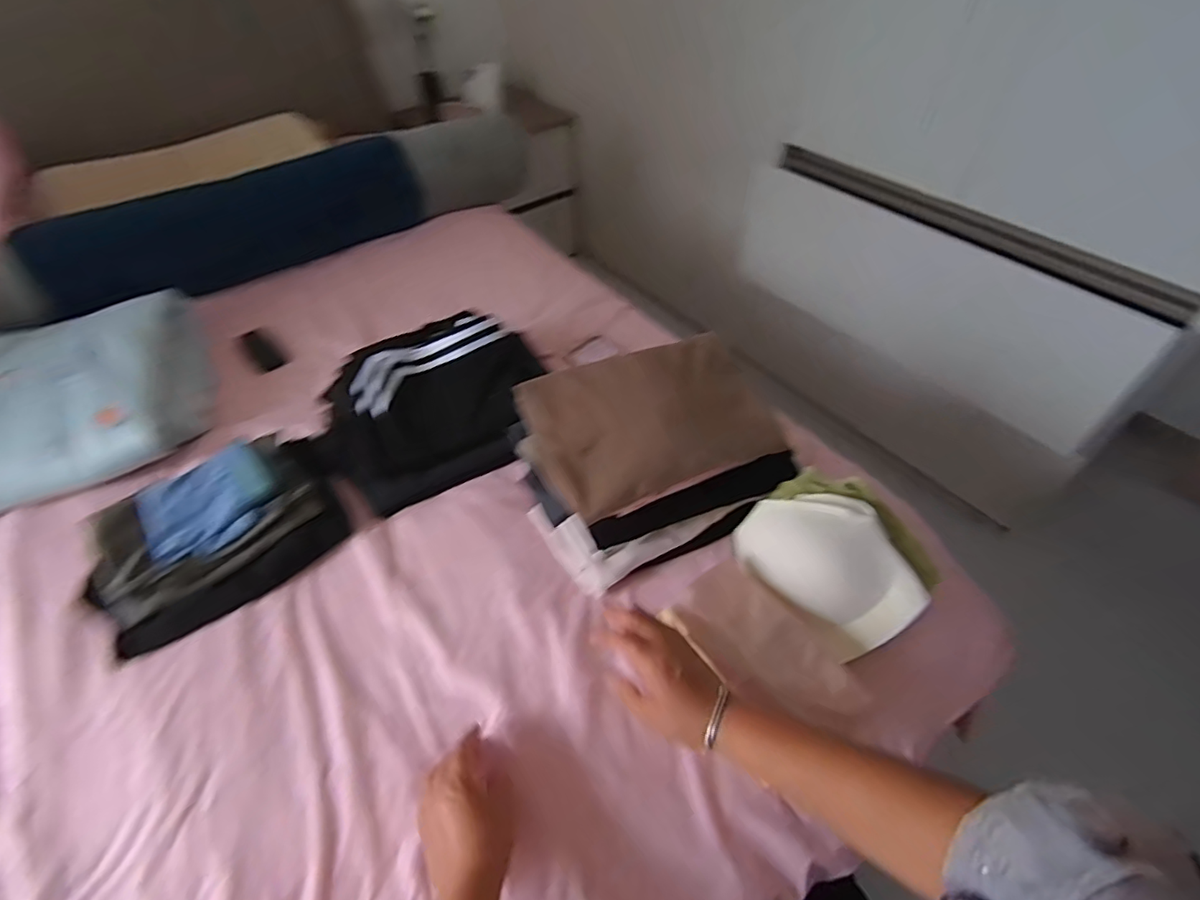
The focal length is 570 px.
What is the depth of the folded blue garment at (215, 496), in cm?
71.2
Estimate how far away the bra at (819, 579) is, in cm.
61.6
